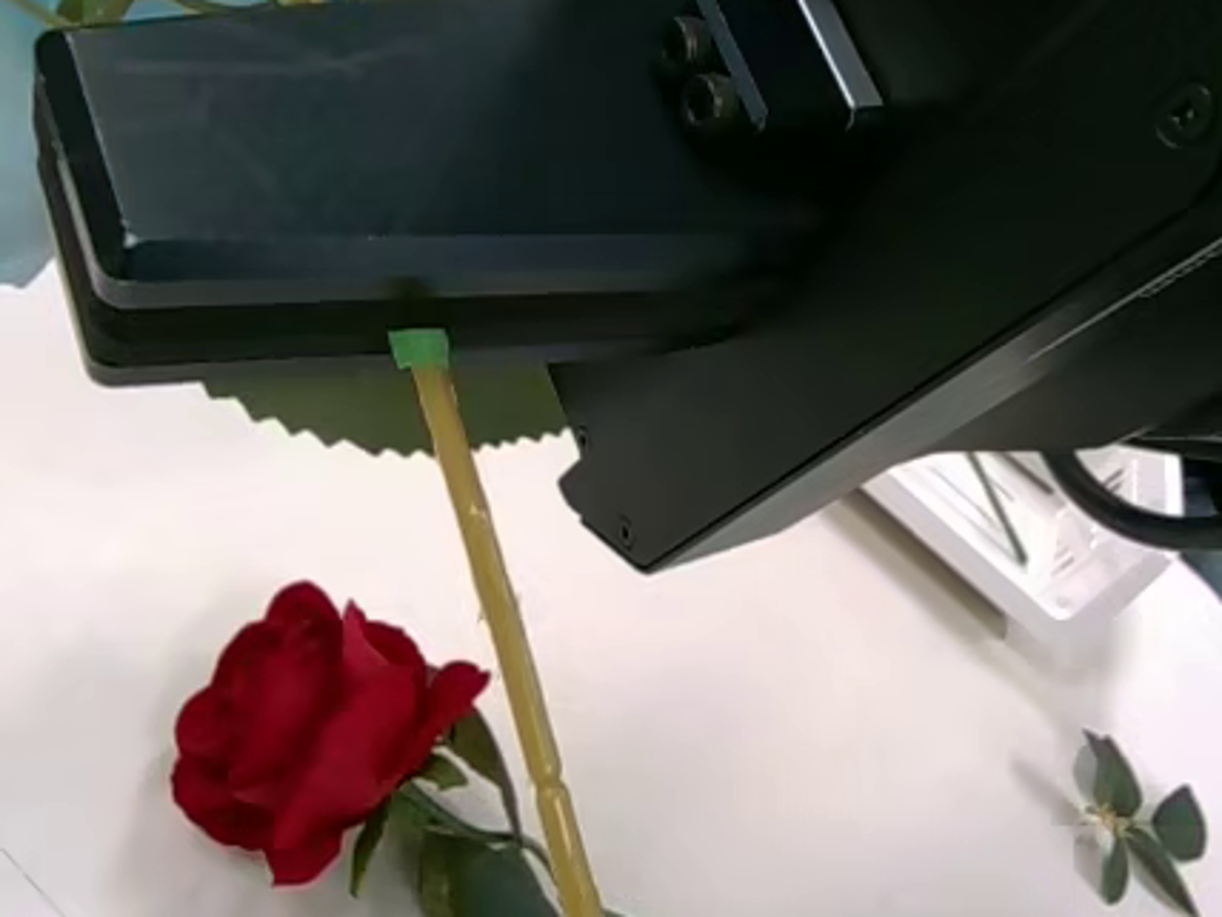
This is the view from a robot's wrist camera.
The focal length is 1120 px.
<question>Judging by the image, how wide do you think the red flower @ (301,727) is?
A) 81 mm B) 37 mm</question>
<answer>A</answer>
<question>Please tell me the depth of the red flower @ (301,727) as seen from the camera.
A) 156 mm B) 320 mm</question>
<answer>B</answer>
